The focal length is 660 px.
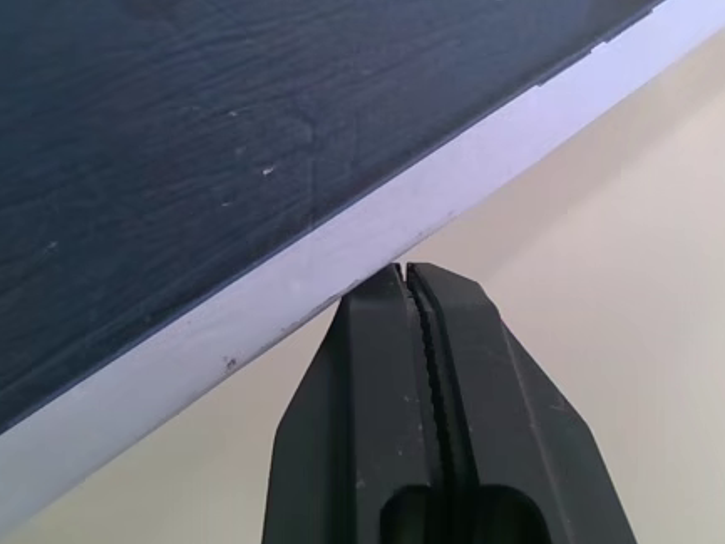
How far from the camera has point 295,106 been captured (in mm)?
88

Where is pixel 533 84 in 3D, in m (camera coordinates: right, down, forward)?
(0.026, -0.028, 0.100)

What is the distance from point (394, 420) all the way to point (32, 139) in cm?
5.4

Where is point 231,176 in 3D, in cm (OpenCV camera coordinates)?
(-1.7, -1.2, 8.4)

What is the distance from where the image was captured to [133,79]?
8.2cm

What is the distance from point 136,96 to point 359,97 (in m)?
0.030

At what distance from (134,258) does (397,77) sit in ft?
0.144

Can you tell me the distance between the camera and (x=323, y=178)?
8.8 centimetres

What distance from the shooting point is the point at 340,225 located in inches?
3.48

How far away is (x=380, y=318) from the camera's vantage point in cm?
8.3

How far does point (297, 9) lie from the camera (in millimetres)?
90

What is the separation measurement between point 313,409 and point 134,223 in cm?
3.2

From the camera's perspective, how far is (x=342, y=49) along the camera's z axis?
91mm

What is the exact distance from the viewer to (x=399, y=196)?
3.58 inches

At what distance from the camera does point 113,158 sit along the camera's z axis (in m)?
0.080

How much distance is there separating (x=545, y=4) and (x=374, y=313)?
57 millimetres

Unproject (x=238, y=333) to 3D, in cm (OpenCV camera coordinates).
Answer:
(-1.5, 0.8, 8.2)
